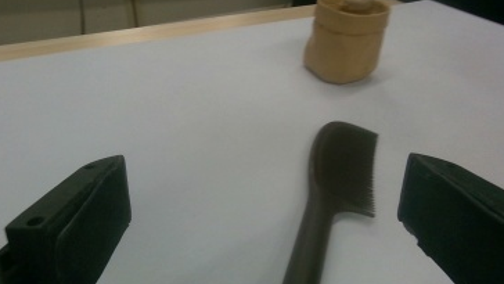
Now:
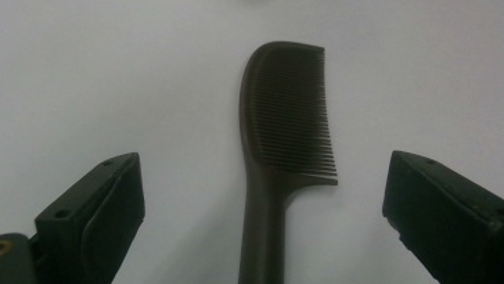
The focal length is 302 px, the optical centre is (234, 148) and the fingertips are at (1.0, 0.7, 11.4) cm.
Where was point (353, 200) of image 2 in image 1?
[385, 233]
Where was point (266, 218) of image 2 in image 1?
[317, 223]
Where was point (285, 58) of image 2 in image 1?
[348, 133]
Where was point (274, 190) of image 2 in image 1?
[326, 207]
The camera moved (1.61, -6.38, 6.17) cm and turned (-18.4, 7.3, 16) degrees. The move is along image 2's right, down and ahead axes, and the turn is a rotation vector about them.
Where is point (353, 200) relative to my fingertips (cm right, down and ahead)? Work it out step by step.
Same point in image 1: (385, 233)
Lens distortion: small
Without the rotation = (385, 233) rotated by (18.4, -7.3, -16) degrees = (341, 97)
Parallax in y = 97 - 200 = -103 px
Pixels from centre = 97 - 148 = -51 px
Depth = (focal length · move down - pixels from centre · move ahead) / parallax = (302 · (-6.38) - (-51) · 6.17) / (-103) = (-1926.76 - (-314.67)) / (-103) = -1612.09 / (-103) = 15.7 cm
Right of the camera = (x - centre x) · depth / focal length = (353 - 234) · 15.7 / 302 = 6.2 cm
Down from the camera = (y - centre y) · depth / focal length = (200 - 148) · 15.7 / 302 = 2.7 cm
From the fingertips = (right, down, depth) - fingertips = (6.2, 2.7, 15.7) - (1.0, 0.7, 11.4) = (5.2, 2.0, 4.3) cm
Between the fingers? no
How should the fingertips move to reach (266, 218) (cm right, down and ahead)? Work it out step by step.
Same point in image 1: (317, 223)
Lens distortion: small
Without the rotation = (317, 223) rotated by (18.4, -7.3, -16) degrees = (279, 106)
Parallax in y = 106 - 218 = -112 px
Pixels from centre = 106 - 148 = -42 px
Depth = (focal length · move down - pixels from centre · move ahead) / parallax = (302 · (-6.38) - (-42) · 6.17) / (-112) = (-1926.76 - (-259.14)) / (-112) = -1667.62 / (-112) = 14.9 cm
Right of the camera = (x - centre x) · depth / focal length = (266 - 234) · 14.9 / 302 = 1.6 cm
Down from the camera = (y - centre y) · depth / focal length = (218 - 148) · 14.9 / 302 = 3.5 cm
From the fingertips = (right, down, depth) - fingertips = (1.6, 3.5, 14.9) - (1.0, 0.7, 11.4) = (0.6, 2.8, 3.5) cm
Between the fingers? no
